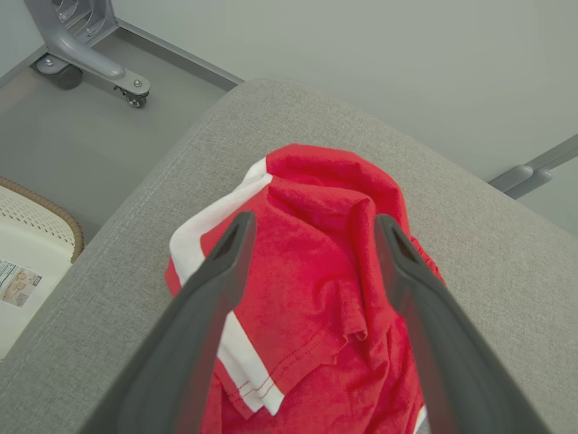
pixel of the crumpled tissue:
crumpled tissue not found
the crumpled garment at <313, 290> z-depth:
17 cm
